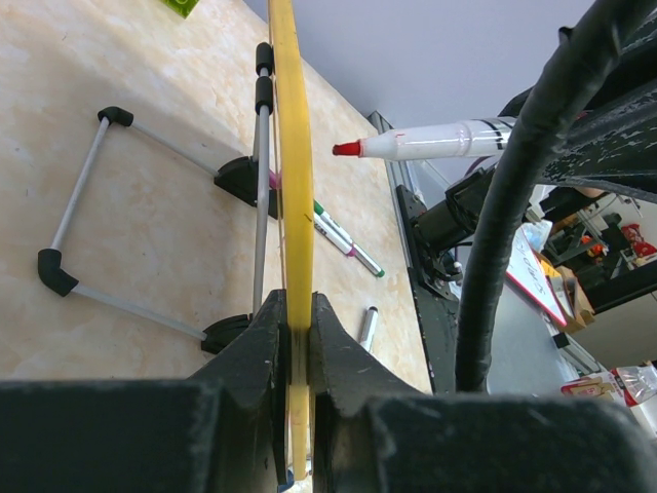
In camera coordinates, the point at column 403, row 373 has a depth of 0.09 metres.
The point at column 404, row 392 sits 0.08 metres from the camera.
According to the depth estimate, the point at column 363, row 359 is 0.09 metres from the camera.
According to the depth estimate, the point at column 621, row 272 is 2.68 metres from the camera.
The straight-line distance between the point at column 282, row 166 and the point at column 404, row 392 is 0.05 metres.
